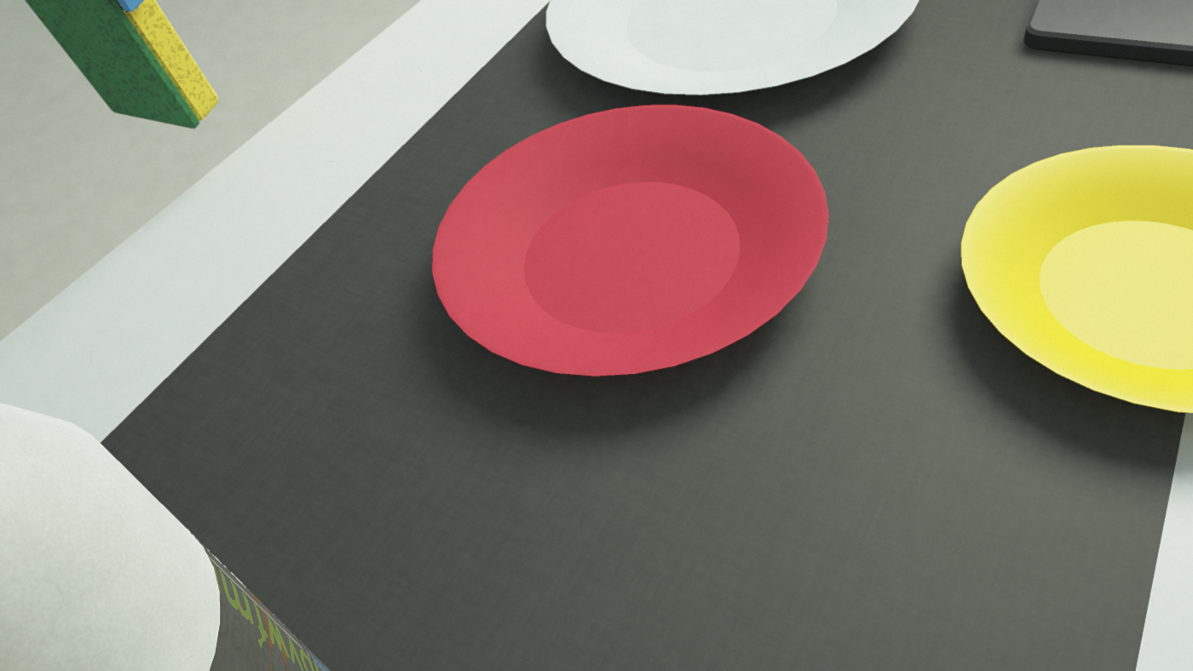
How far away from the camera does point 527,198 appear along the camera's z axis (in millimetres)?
477

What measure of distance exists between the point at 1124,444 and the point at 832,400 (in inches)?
4.21

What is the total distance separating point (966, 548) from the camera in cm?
31.8

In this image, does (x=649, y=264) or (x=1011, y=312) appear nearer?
(x=1011, y=312)

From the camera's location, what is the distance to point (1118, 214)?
40.5cm

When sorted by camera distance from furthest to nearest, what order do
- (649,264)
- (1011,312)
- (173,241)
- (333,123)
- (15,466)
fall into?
(333,123) → (173,241) → (649,264) → (1011,312) → (15,466)

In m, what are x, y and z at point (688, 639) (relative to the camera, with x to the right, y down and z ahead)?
(0.032, 0.107, 0.313)

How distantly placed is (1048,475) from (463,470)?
0.230 metres

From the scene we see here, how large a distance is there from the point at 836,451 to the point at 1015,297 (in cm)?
10.5

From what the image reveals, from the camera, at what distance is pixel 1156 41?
473mm

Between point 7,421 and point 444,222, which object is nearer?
point 7,421

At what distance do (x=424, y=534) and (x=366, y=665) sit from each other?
0.055m

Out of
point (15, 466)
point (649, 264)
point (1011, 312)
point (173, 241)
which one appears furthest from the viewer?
point (173, 241)

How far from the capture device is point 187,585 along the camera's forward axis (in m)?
0.170

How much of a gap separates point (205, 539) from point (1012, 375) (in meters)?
0.342

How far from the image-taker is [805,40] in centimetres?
54.5

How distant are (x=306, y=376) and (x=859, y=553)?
0.872 feet

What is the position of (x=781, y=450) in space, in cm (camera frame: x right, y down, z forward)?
(7.4, 4.6, 35.8)

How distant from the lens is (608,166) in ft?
1.596

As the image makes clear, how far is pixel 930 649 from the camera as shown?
0.298 metres

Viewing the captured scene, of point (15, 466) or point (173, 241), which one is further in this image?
point (173, 241)

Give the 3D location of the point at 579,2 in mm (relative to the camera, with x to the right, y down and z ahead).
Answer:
(-11, -224, 599)

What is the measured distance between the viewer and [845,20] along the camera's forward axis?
1.794ft
